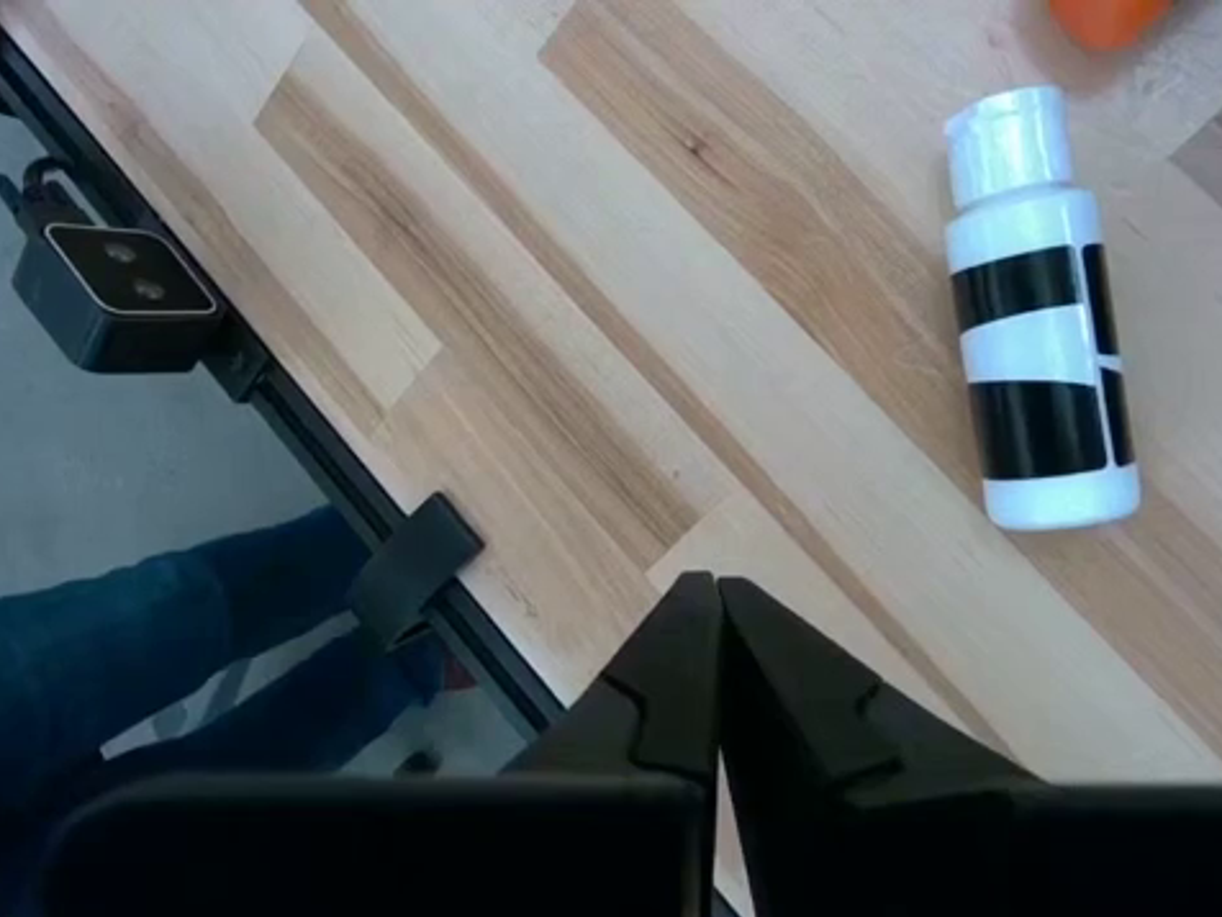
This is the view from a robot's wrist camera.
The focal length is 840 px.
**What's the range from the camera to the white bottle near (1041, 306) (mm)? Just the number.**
183

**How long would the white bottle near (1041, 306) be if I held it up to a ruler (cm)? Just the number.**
9.8

